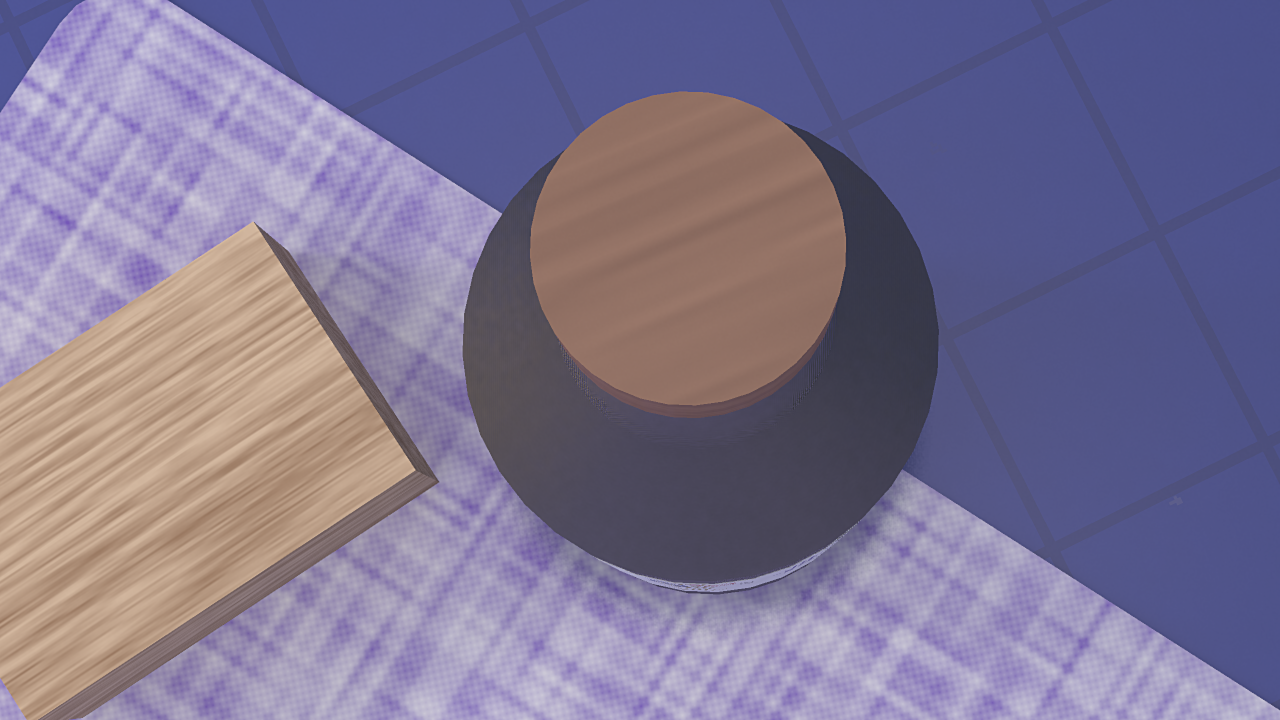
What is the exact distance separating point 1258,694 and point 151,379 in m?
0.19

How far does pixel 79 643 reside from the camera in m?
0.47

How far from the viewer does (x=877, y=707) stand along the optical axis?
50.7 centimetres

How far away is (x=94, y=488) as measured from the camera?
47.6 centimetres

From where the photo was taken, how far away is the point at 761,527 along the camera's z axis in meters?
0.36

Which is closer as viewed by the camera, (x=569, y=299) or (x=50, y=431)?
(x=569, y=299)

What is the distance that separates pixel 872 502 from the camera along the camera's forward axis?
14.63 inches

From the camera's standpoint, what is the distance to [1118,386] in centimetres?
51.2

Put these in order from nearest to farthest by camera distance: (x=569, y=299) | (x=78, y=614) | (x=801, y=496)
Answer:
1. (x=569, y=299)
2. (x=801, y=496)
3. (x=78, y=614)

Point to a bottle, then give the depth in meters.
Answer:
(700, 343), 0.282 meters

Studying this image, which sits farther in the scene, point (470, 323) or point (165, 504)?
point (165, 504)

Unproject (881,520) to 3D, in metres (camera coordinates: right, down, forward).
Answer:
(0.041, 0.027, 0.510)

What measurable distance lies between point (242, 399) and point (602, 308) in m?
0.20

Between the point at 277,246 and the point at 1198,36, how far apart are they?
0.16 meters

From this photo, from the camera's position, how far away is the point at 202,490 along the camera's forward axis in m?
0.48

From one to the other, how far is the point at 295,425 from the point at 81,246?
0.07 meters

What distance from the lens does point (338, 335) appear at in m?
0.50

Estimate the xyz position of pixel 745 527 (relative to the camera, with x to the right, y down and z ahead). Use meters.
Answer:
(0.013, 0.020, 0.358)
